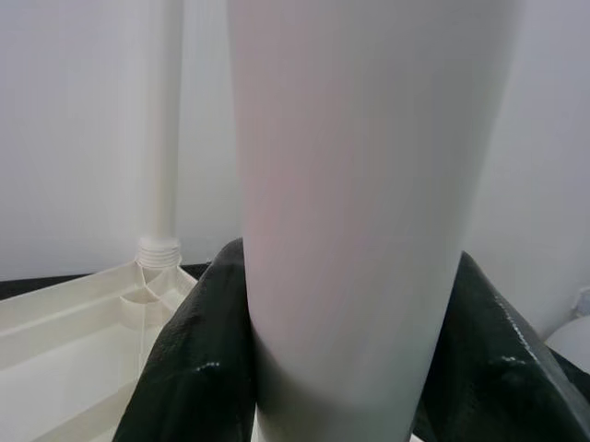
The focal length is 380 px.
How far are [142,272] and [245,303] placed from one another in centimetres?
34.8

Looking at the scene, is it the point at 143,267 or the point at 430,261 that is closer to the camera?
the point at 430,261

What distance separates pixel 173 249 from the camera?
384 millimetres

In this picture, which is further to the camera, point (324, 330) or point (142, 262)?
point (142, 262)

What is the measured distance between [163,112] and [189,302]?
1.070 feet

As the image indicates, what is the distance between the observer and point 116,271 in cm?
36.8

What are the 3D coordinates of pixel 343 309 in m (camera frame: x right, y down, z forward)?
(0.007, 0.013, 0.054)

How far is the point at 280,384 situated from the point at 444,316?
0.099 feet

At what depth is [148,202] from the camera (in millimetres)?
364

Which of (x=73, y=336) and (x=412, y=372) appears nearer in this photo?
(x=412, y=372)

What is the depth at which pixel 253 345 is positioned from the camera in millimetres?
64

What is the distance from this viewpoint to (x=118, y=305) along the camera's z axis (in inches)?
14.93

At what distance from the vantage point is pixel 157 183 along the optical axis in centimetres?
35.8

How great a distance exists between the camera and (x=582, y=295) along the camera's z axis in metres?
0.847

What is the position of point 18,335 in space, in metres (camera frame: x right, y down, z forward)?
(-0.258, 0.109, 0.341)

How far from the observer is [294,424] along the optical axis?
0.064 m

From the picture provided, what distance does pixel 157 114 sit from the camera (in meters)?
0.347

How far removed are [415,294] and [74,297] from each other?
38.8cm

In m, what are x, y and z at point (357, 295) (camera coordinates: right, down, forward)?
(0.009, 0.011, 0.053)

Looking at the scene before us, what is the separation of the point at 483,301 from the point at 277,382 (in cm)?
3.7

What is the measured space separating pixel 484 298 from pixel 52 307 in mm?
398
